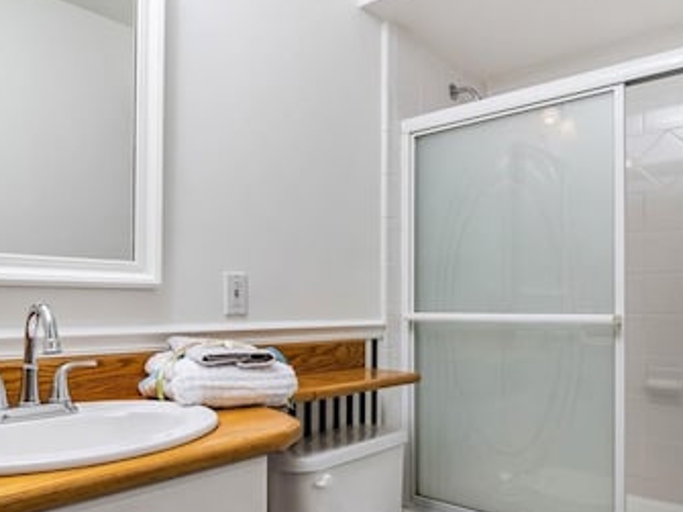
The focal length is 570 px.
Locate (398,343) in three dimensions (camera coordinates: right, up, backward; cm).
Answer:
(22, -33, -209)

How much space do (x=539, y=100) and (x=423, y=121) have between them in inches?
17.8

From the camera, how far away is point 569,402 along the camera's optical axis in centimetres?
170

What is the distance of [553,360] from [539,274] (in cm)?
27

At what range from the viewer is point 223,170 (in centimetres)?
161

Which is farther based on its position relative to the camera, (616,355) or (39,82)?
(616,355)

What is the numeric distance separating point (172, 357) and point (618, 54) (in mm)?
2131

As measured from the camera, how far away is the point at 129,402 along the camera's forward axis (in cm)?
120

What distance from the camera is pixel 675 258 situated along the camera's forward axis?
86.0 inches

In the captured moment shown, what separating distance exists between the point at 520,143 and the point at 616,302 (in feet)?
1.96

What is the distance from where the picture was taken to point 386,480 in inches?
60.1

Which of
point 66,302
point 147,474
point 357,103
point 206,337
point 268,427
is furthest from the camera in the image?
point 357,103

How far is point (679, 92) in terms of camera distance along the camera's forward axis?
2221mm

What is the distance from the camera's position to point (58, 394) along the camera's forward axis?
1103 mm

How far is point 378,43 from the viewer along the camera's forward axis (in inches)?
84.7

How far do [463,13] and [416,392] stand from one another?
55.2 inches

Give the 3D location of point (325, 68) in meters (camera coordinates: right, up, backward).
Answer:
(-0.05, 0.62, -1.93)

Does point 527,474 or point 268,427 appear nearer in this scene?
point 268,427

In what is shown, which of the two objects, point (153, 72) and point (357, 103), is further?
point (357, 103)

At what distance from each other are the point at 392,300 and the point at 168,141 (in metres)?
0.97

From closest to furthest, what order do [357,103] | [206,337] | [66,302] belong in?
1. [66,302]
2. [206,337]
3. [357,103]

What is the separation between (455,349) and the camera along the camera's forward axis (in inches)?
78.3

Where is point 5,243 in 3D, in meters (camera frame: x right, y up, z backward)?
(-0.70, 0.02, -1.22)
